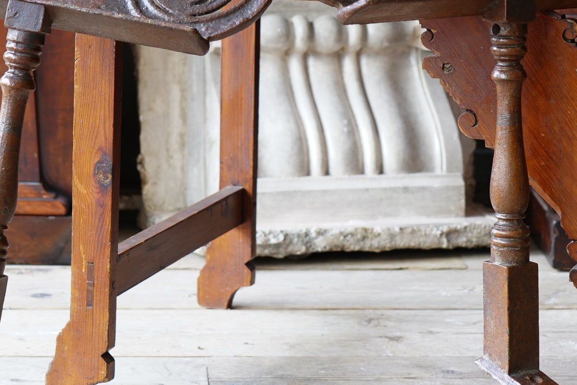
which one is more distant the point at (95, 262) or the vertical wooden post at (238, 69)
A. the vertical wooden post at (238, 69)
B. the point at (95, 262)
A.
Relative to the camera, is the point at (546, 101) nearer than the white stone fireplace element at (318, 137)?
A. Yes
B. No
A.
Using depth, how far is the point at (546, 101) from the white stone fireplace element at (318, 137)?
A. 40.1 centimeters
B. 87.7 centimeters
B.
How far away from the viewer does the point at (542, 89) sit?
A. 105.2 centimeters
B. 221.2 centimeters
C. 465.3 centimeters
B.
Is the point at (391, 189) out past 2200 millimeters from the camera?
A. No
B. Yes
B.
